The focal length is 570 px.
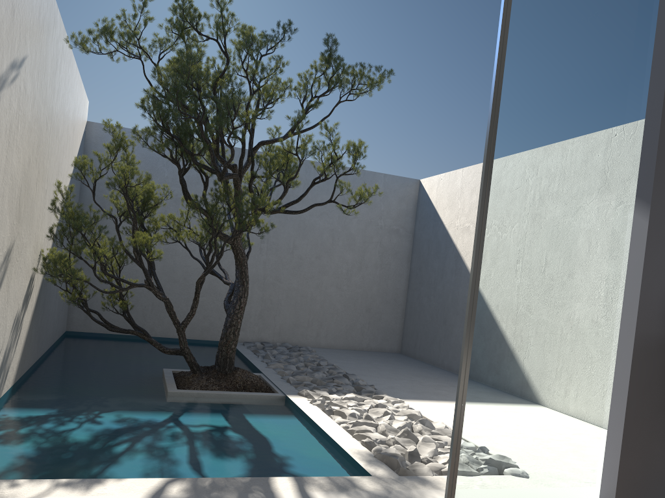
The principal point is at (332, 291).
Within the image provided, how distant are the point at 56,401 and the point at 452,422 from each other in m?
3.05

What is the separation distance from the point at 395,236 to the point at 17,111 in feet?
20.0

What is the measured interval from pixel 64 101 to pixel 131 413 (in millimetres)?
3188

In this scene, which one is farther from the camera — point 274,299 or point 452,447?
point 274,299

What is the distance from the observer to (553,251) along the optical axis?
282 cm

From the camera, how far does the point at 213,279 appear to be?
8092 mm

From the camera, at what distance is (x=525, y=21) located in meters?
2.70

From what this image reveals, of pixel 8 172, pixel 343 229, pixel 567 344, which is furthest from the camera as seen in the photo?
pixel 343 229

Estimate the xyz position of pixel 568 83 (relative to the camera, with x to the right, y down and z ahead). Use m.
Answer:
(1.15, -1.01, 2.79)

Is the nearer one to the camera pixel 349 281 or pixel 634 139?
pixel 634 139

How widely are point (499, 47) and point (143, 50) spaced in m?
2.80

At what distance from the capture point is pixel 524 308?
9.14 ft

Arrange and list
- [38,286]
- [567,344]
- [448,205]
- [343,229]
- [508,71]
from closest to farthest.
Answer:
[508,71] → [567,344] → [38,286] → [448,205] → [343,229]

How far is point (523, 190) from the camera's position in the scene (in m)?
2.75

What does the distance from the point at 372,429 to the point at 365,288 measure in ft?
15.9

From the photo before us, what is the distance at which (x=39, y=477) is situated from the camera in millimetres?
2795

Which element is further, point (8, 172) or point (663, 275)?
point (8, 172)

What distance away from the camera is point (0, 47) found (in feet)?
10.1

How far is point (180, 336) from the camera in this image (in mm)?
5101

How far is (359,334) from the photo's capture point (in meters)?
8.85

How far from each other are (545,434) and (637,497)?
1.97ft

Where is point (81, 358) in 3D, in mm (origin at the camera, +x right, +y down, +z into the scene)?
(-2620, 707, 5996)

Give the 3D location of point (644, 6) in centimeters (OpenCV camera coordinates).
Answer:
(158, -144, 291)
